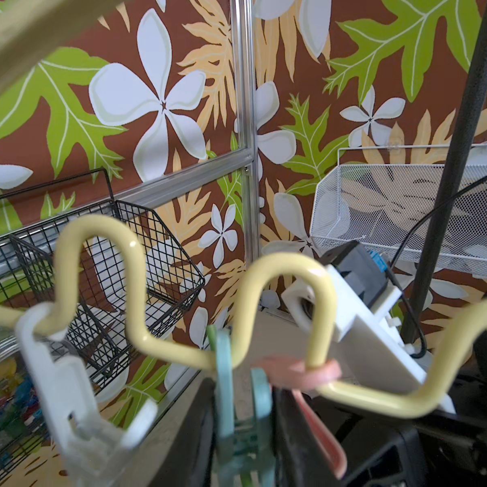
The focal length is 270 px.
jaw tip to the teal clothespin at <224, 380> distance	24 mm
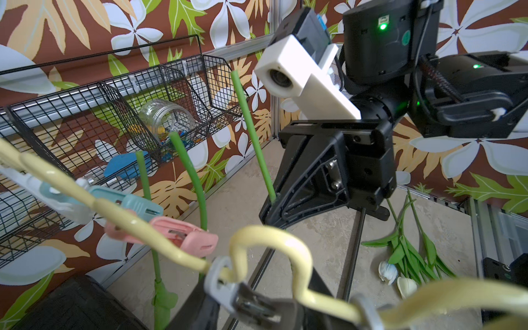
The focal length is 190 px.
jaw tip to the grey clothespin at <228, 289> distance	24 mm
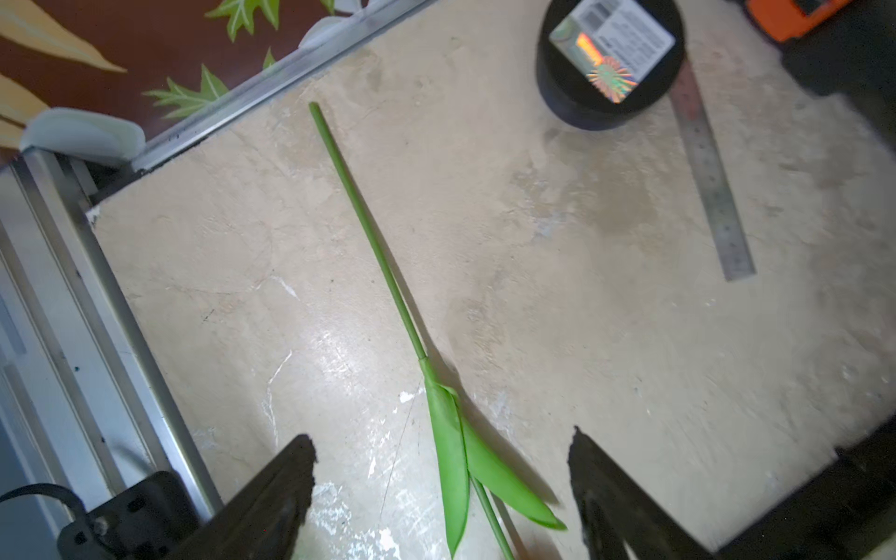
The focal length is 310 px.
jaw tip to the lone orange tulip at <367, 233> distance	130 mm
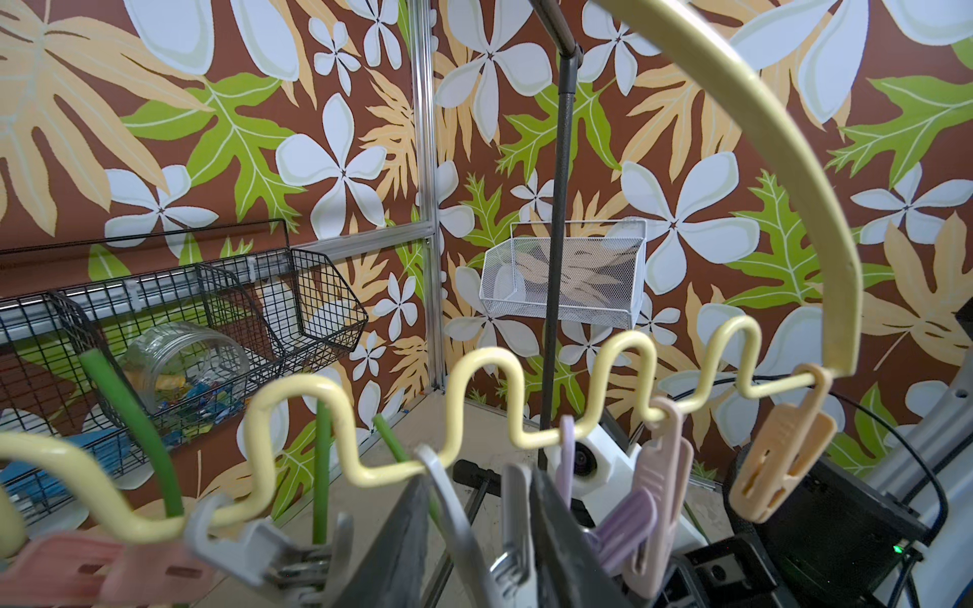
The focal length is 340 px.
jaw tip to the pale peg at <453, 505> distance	9 mm
